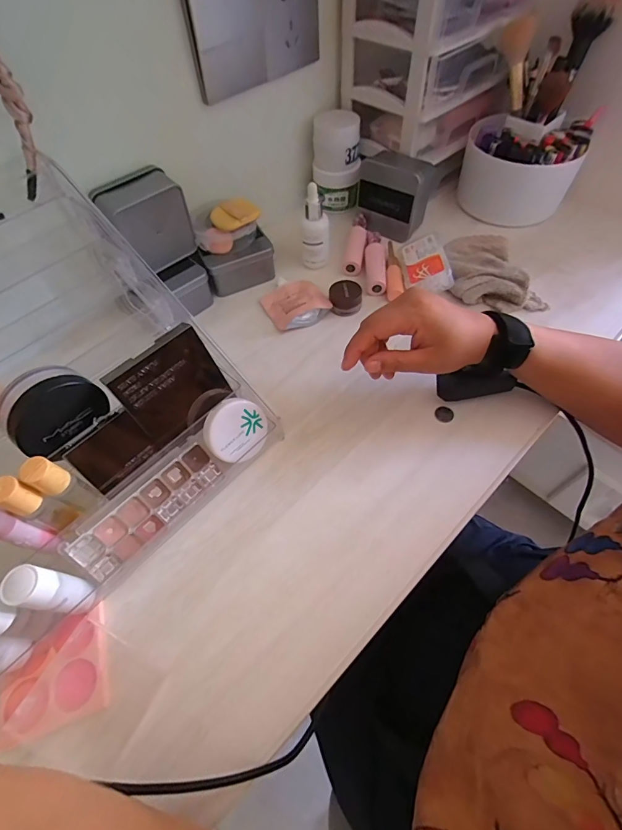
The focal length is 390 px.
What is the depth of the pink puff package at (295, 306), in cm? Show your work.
Opposite edges: (272, 324), (321, 290)
Actual size: about 7.2 cm
Apparent size = sqrt((321 - 272)^2 + (324 - 290)^2) = 60 px
Distance from the camera = focal length * actual size / apparent size = 390 * 7.2 / 60 = 46.8 cm
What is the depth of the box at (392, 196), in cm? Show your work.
Opposite edges: (406, 155), (379, 234)
Actual size: about 11.3 cm
Apparent size = sqrt((406 - 379)^2 + (234 - 155)^2) = 83 px
Distance from the camera = focal length * actual size / apparent size = 390 * 11.3 / 83 = 53.1 cm
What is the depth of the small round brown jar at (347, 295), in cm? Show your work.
Opposite edges: (346, 279), (346, 316)
Actual size: about 4.5 cm
Apparent size = 316 - 279 = 37 px
Distance from the camera = focal length * actual size / apparent size = 390 * 4.5 / 37 = 47.4 cm
